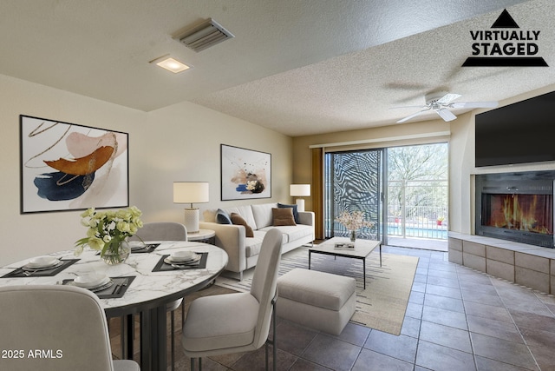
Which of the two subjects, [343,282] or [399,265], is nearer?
[343,282]

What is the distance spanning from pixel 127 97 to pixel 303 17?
2.13 m

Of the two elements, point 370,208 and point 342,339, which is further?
point 370,208

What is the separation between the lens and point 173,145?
3.55m

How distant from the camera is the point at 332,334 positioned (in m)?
2.05

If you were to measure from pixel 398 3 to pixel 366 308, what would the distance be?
2.49 m

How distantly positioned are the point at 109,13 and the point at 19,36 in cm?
73

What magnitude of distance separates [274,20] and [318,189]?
4735 millimetres

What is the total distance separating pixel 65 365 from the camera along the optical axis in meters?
0.69

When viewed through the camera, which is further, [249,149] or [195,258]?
[249,149]

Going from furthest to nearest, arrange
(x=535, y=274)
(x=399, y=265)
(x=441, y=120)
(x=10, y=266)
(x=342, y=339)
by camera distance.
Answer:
(x=441, y=120) → (x=399, y=265) → (x=535, y=274) → (x=342, y=339) → (x=10, y=266)

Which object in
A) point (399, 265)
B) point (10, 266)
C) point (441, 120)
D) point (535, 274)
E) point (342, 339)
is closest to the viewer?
point (10, 266)

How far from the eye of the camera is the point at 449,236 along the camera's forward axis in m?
4.16

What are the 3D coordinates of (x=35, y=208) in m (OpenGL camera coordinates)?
(-2.26, -0.22, -2.34)

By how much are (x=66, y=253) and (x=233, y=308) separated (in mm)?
1242

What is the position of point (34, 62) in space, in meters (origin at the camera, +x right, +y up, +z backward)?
(-1.87, 0.94, -1.93)

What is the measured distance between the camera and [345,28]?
5.13 ft

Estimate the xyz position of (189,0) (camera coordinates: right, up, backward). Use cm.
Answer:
(-47, 98, -133)

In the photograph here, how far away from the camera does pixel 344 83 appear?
3.07m

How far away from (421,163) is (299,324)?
527cm

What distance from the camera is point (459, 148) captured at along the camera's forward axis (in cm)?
443

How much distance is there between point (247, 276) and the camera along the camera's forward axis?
11.0 ft

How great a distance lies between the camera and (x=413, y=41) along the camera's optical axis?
2.17 meters
